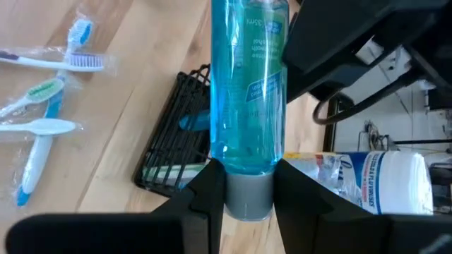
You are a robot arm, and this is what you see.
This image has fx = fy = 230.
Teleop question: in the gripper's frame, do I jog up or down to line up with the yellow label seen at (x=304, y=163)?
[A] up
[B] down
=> B
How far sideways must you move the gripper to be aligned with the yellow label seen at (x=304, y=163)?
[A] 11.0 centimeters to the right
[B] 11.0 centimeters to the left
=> A
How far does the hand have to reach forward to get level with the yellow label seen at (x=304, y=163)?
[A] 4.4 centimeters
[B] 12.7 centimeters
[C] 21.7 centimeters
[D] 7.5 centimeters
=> C
